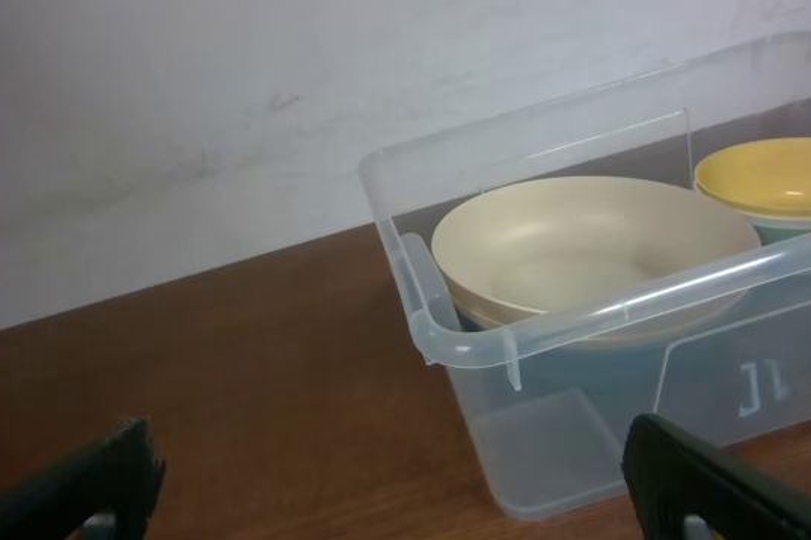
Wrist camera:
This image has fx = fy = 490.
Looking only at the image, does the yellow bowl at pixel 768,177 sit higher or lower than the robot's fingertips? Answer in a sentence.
The yellow bowl at pixel 768,177 is higher in the image.

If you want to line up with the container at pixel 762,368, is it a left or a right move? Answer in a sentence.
To line up with the container at pixel 762,368, the gripper must shift right.

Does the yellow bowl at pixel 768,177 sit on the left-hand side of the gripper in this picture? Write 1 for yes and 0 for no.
0

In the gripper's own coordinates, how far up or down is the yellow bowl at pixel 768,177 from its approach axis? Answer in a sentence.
For the arm to point straight at the yellow bowl at pixel 768,177, its up/down shift in the gripper's frame is 1.3 inches down.

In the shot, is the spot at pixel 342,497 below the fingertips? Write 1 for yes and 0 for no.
1.

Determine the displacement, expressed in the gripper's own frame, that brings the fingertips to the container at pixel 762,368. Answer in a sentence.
The hand-frame displacement from the fingertips to the container at pixel 762,368 is 6.6 inches right, 2.6 inches down and 4.3 inches forward.

